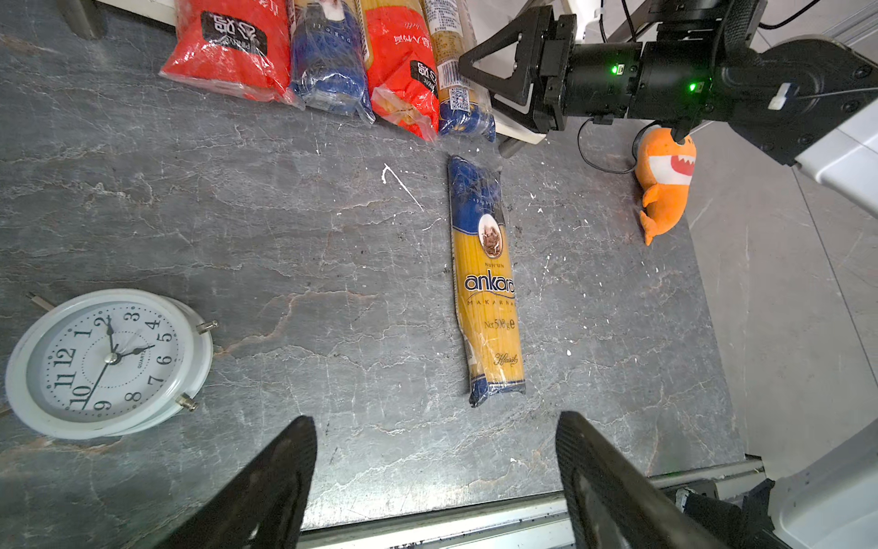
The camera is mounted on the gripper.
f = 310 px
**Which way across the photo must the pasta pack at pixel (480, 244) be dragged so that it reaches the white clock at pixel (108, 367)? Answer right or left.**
Left.

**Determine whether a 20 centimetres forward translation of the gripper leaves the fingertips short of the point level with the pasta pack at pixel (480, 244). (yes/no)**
Yes.

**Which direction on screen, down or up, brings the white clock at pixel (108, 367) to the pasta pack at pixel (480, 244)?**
Up.

